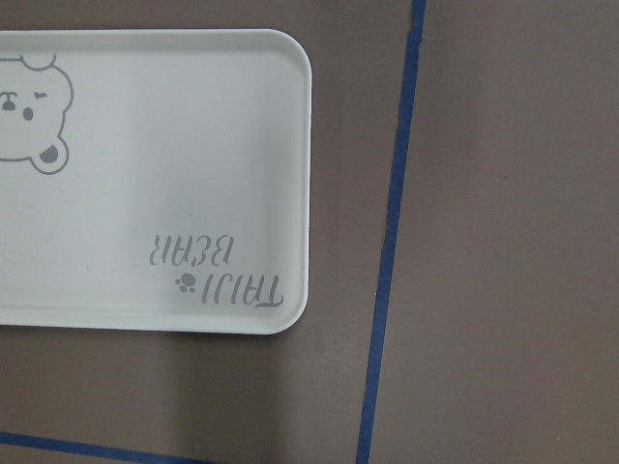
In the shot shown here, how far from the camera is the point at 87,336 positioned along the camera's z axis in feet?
1.18

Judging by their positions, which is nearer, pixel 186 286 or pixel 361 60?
pixel 361 60

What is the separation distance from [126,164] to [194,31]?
0.371ft

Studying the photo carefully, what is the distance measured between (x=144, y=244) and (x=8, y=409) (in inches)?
7.25

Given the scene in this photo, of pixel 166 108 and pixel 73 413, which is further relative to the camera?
pixel 73 413

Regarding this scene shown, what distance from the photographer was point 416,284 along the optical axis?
1.124ft

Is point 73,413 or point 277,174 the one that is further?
point 73,413

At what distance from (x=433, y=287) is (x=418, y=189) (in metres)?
0.08

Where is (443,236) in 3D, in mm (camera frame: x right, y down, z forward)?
(100, 4, 338)

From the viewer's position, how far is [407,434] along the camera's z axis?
353mm

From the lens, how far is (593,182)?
330mm

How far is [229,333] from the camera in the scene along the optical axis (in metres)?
0.35

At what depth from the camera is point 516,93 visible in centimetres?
32.7

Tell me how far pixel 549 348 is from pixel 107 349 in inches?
13.65

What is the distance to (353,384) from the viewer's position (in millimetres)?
352

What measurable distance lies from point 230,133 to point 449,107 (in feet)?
0.54

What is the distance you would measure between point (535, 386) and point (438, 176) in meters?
0.18

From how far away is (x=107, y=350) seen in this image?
14.15 inches

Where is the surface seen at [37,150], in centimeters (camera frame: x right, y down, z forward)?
(-21.2, -6.2, 34.7)

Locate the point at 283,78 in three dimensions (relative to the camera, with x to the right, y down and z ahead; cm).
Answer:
(-2.0, -11.3, 33.2)

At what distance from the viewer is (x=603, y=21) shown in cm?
31.9
